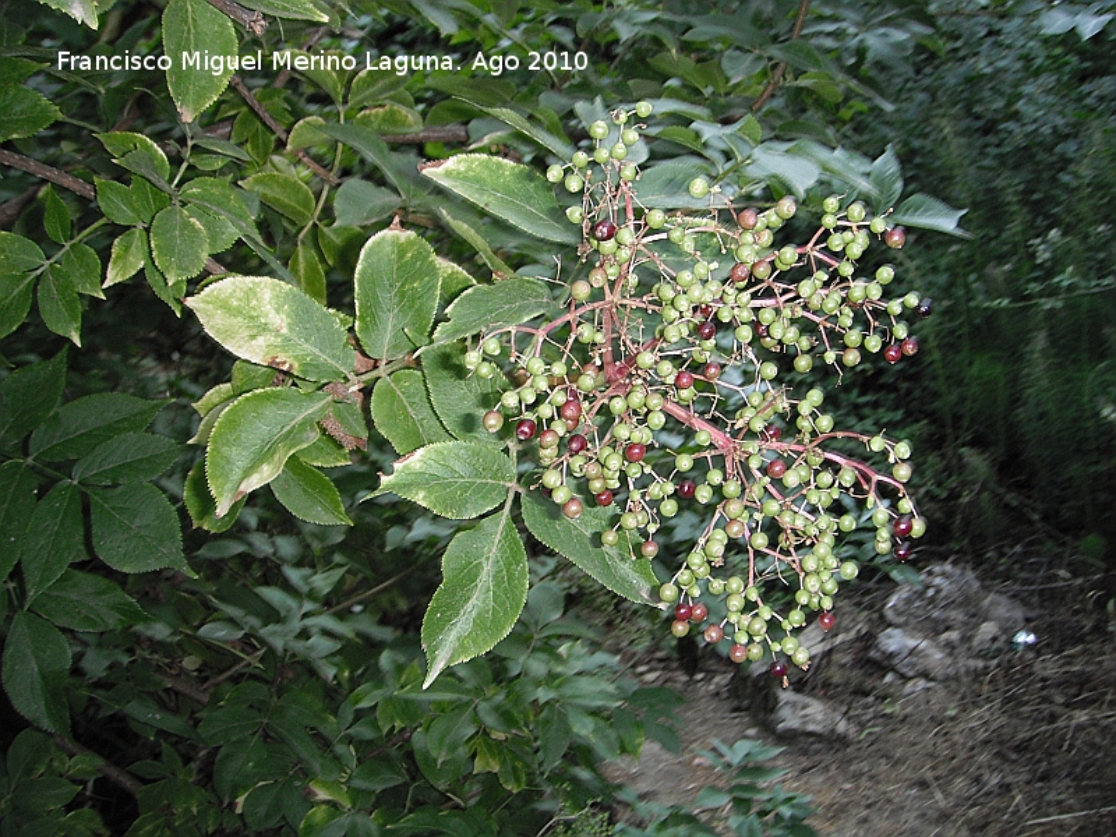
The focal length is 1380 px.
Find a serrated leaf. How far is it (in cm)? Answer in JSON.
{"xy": [476, 593], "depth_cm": 41.5}
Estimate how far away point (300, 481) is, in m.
0.467
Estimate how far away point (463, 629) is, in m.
0.409
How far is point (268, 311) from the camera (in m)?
0.431
